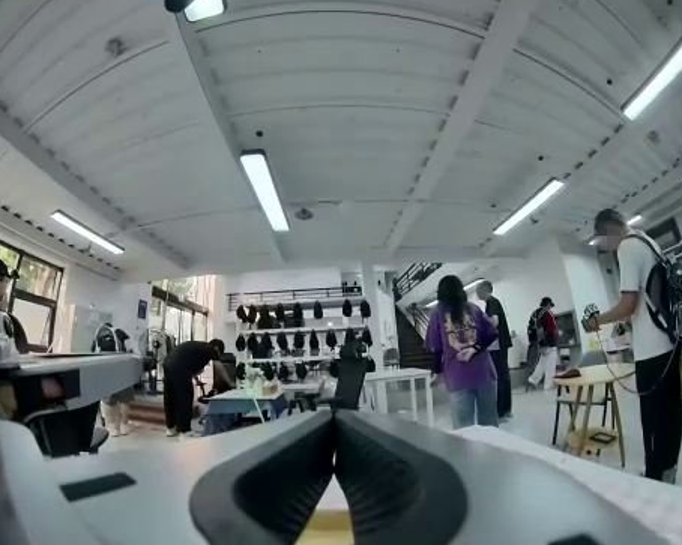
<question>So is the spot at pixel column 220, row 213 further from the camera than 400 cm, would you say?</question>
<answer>no</answer>
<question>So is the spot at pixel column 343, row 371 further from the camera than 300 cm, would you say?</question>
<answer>no</answer>
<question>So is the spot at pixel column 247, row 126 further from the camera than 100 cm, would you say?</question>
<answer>yes</answer>
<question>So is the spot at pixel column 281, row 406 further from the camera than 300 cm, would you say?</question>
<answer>no</answer>
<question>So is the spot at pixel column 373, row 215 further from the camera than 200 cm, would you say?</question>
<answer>yes</answer>
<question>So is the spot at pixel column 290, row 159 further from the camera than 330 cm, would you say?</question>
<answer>no</answer>
